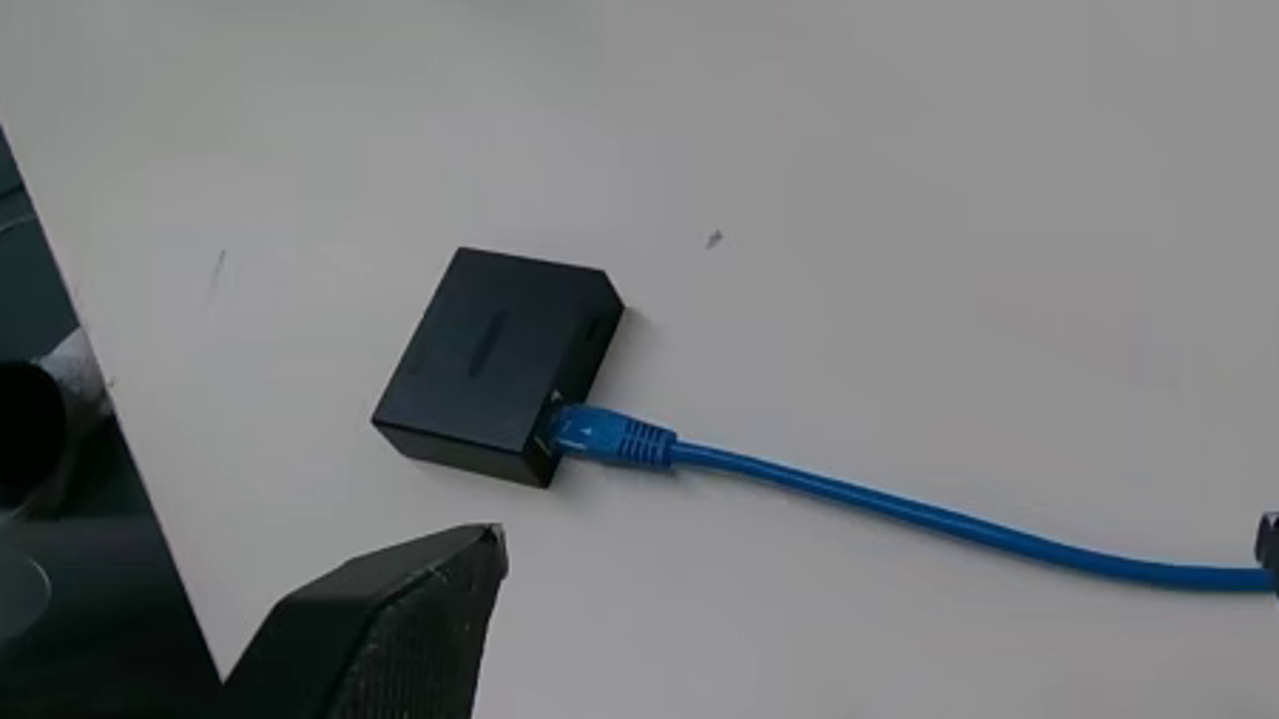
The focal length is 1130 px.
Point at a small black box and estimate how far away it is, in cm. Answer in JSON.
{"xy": [513, 339], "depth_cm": 27.5}
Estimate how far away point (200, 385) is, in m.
0.312
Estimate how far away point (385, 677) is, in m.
0.073
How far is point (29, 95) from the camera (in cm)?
38.5
